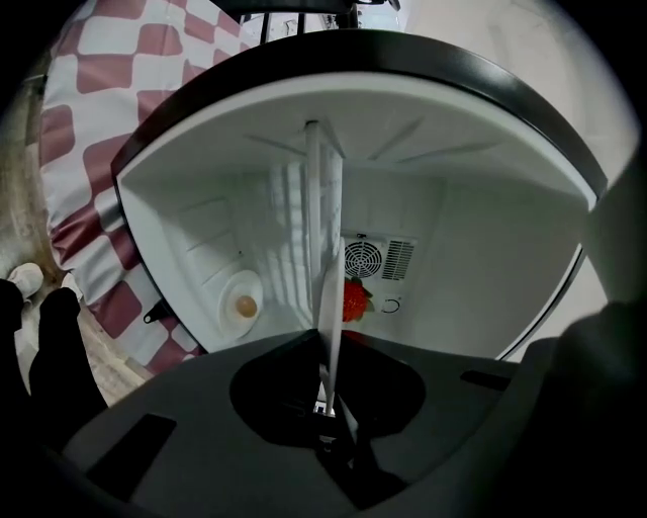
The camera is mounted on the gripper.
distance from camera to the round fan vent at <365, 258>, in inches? 10.7 in
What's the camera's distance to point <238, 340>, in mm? 291 mm
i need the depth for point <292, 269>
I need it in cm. 33.9 cm
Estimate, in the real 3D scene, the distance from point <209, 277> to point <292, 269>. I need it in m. 0.169 m
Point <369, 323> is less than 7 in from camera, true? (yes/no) no
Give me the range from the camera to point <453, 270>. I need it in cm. 18.0 cm
